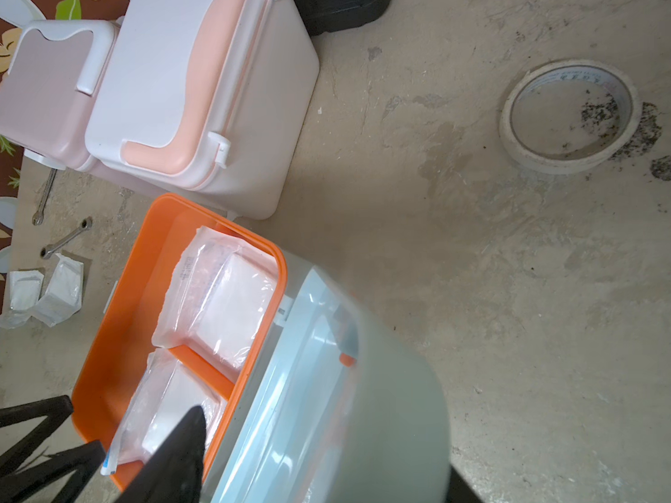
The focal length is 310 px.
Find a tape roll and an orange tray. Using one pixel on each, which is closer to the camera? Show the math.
Tape roll: at (577, 69), depth ≈ 26.3 cm
Orange tray: at (112, 371), depth ≈ 29.8 cm
Compare the depths: 26.3 < 29.8
Closer: tape roll
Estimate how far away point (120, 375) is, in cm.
29.8
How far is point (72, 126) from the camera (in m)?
0.316
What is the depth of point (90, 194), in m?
0.550
